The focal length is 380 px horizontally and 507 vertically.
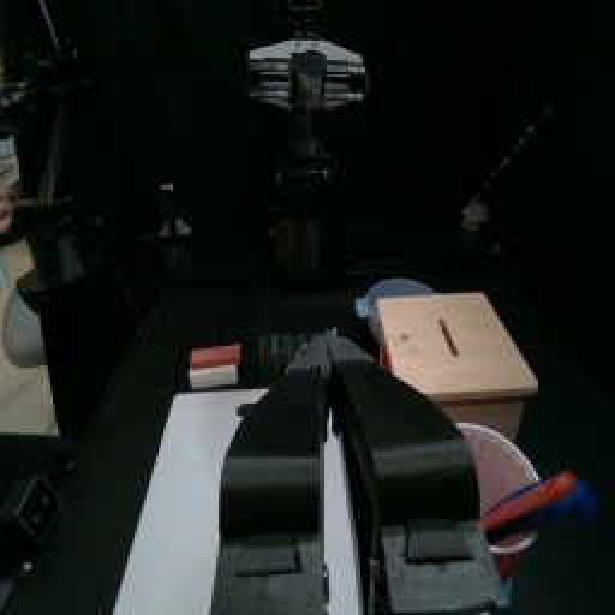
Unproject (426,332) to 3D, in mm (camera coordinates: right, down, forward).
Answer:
(131, 23, 423)

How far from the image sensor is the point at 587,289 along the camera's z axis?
0.62m

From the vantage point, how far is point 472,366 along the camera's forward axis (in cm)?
37.9

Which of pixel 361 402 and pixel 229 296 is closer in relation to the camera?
pixel 361 402

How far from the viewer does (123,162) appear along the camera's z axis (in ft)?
2.93

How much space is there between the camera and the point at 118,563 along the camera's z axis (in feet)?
1.29

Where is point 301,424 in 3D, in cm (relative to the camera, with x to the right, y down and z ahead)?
(-0.2, 2.0, 8.5)

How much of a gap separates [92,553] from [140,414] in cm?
17.3

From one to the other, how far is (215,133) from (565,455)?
0.82m

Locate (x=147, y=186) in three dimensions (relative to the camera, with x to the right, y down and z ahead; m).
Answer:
(-0.396, -0.219, 0.920)

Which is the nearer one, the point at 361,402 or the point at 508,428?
the point at 361,402

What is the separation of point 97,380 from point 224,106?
21.99 inches

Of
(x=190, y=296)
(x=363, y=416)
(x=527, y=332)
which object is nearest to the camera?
(x=363, y=416)

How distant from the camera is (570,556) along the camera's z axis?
15.15 inches

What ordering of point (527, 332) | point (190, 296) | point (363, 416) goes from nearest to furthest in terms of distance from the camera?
point (363, 416)
point (527, 332)
point (190, 296)

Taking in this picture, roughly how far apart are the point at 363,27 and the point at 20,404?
1.43 meters

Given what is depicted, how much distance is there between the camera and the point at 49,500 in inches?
16.57

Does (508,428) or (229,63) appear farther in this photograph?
(229,63)

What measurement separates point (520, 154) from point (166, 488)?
821mm

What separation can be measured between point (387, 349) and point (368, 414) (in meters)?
0.33

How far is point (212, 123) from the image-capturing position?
0.88m

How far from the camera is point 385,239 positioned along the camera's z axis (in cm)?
92.7

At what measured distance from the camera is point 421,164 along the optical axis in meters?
0.92
